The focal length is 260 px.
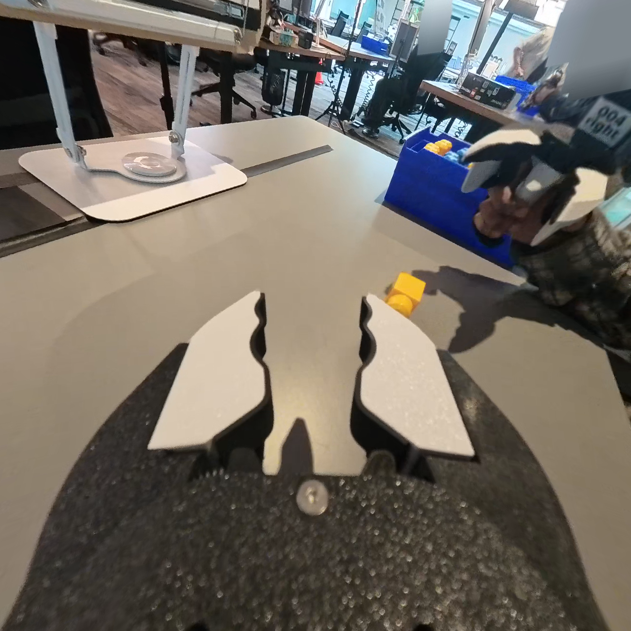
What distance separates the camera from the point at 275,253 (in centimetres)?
31.9

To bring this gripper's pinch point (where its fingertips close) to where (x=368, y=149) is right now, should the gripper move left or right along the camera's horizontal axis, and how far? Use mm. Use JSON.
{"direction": "right", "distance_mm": 142}

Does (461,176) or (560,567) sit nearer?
(560,567)

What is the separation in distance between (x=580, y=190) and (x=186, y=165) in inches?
18.09

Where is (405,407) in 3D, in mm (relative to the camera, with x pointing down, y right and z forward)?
(25, 24, 72)

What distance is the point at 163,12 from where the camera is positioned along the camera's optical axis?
24.3 centimetres

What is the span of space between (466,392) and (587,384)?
37.1 centimetres

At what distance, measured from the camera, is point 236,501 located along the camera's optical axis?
4.9 cm

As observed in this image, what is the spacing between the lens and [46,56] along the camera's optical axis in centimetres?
23.3

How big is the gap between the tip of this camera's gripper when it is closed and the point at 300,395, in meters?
0.10

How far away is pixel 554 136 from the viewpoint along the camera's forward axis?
255mm

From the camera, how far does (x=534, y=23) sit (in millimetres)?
3320

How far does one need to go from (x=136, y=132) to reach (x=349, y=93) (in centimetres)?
286.8

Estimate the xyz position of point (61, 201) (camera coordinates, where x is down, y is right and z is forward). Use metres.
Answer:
(-0.121, -0.269, 0.281)

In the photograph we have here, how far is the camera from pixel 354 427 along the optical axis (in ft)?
0.26

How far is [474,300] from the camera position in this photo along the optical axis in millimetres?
368

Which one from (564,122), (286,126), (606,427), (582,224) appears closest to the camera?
(606,427)

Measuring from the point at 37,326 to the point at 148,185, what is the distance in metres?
0.22

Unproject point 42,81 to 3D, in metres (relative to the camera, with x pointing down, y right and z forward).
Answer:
(-0.652, -0.758, 0.736)

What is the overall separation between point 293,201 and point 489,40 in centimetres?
549.3

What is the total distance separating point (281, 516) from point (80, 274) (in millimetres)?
279

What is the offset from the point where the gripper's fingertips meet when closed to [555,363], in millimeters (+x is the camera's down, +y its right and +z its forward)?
(69, 295, 180)

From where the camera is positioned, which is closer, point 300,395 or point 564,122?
point 300,395

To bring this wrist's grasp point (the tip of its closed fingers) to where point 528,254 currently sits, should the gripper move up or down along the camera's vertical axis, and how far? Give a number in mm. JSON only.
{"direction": "up", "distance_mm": 71}

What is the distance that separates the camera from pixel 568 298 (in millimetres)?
379

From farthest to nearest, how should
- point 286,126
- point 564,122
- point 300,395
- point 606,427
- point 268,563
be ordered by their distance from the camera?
point 564,122
point 286,126
point 606,427
point 300,395
point 268,563
